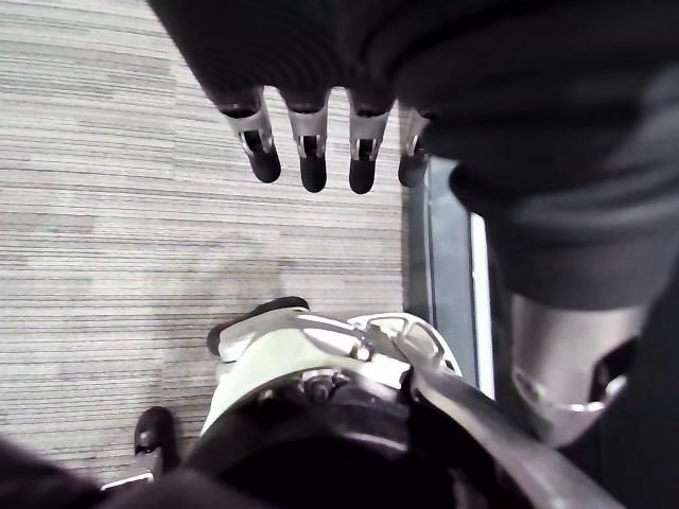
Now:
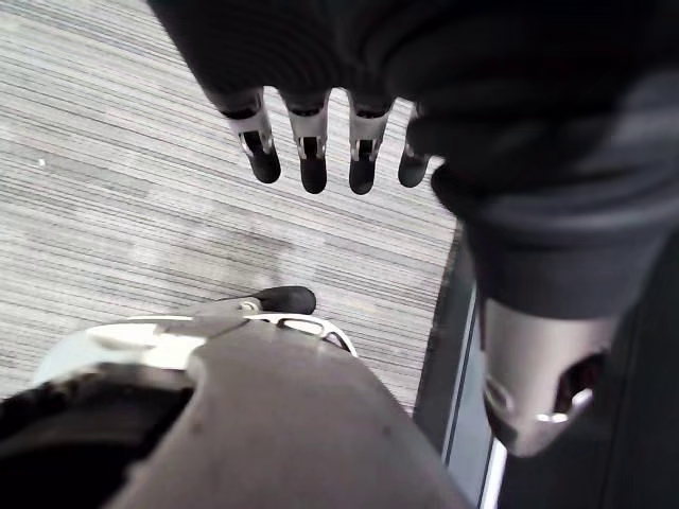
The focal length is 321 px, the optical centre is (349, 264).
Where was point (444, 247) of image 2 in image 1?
[394, 210]
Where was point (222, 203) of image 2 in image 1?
[168, 219]
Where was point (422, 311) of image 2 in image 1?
[388, 274]
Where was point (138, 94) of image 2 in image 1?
[58, 134]
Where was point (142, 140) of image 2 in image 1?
[73, 177]
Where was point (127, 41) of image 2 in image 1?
[33, 86]
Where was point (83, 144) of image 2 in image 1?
[17, 195]
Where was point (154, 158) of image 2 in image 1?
[89, 192]
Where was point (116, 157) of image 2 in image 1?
[52, 200]
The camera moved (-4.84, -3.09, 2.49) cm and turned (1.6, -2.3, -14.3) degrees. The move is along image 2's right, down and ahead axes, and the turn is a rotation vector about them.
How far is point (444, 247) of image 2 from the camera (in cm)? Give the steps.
Same point in image 1: (394, 210)
Lens distortion: small
Corrected for the turn = (394, 210) rotated by (-1.6, 2.3, 14.3) degrees = (418, 233)
Shift in x = 418 − 444 = -26 px
Pixels from centre = 418 − 349 = 69 px
Depth = (focal length × move right − pixels from centre × move ahead) / shift = (321 × (-4.84) − 69 × 2.49) / (-26) = (-1553.64 − 171.81) / (-26) = -1725.45 / (-26) = 66.4 cm
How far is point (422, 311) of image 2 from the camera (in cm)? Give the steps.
Same point in image 1: (388, 274)
Lens distortion: small
Corrected for the turn = (388, 274) rotated by (-1.6, 2.3, 14.3) degrees = (396, 294)
Shift in x = 396 − 422 = -26 px
Pixels from centre = 396 − 349 = 47 px
Depth = (focal length × move right − pixels from centre × move ahead) / shift = (321 × (-4.84) − 47 × 2.49) / (-26) = (-1553.64 − 117.03) / (-26) = -1670.67 / (-26) = 64.3 cm
